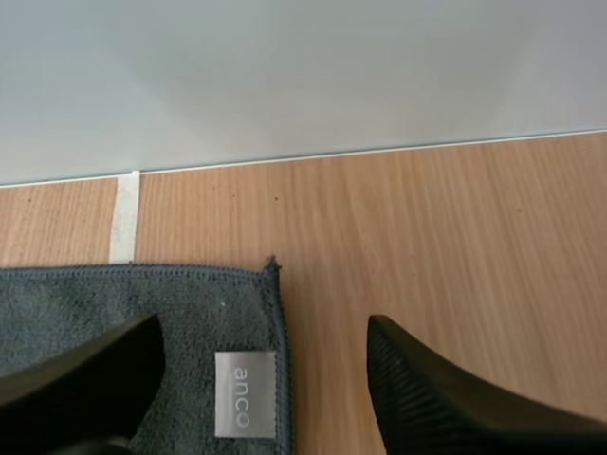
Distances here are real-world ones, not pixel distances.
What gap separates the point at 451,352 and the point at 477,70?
0.102 metres

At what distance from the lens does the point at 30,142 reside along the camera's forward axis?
0.144 meters

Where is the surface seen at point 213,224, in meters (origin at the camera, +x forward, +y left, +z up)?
(0.164, 0.042, 0.003)

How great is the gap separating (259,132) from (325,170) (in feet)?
0.115

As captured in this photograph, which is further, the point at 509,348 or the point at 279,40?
the point at 509,348

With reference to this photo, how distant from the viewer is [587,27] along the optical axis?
4.07 inches

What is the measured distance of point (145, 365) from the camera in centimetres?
10.4

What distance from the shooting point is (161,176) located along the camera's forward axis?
0.565 ft

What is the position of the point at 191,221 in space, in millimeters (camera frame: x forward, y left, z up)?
(165, 52, 4)

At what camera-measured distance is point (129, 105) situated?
0.125 meters

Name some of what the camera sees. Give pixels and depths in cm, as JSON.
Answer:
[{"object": "grey label", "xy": [247, 394], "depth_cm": 14.2}]

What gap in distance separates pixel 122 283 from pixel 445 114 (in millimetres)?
151

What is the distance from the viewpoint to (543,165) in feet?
0.513

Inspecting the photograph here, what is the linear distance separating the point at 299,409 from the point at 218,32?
131 mm

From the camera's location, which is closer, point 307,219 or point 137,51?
point 137,51

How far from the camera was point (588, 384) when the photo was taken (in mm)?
134

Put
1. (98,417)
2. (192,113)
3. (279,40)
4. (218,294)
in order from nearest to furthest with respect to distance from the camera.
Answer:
(98,417) < (279,40) < (192,113) < (218,294)

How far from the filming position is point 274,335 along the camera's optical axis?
14.5 centimetres
